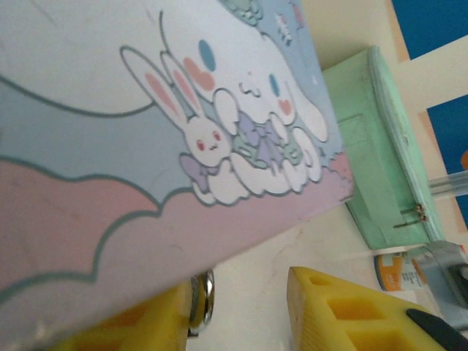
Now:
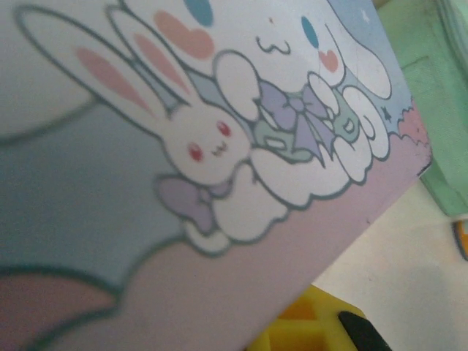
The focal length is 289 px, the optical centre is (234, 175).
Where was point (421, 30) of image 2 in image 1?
[358, 93]
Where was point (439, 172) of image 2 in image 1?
[365, 210]
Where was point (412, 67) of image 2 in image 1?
[350, 121]
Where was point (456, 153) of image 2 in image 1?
[379, 195]
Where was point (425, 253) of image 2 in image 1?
[351, 278]
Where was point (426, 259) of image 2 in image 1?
hidden
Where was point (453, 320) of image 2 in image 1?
hidden
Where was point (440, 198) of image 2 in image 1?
[366, 233]
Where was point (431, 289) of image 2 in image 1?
hidden
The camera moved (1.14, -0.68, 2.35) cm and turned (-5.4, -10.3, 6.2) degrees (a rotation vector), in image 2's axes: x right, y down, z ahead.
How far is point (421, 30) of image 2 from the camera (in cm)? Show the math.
Match in image 1: (358, 93)
Lens distortion: small
Without the rotation = (358, 93) rotated by (5.4, 10.3, -6.2) degrees = (418, 35)
Parallax in y = 35 − 30 = 5 px, too small to triangulate
Estimated depth ≈ 25.7 cm
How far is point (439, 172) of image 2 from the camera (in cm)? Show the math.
Match in image 1: (365, 210)
Lens distortion: small
Without the rotation = (365, 210) rotated by (5.4, 10.3, -6.2) degrees = (435, 166)
Parallax in y = 166 − 172 = -6 px, too small to triangulate
Estimated depth ≈ 31.1 cm
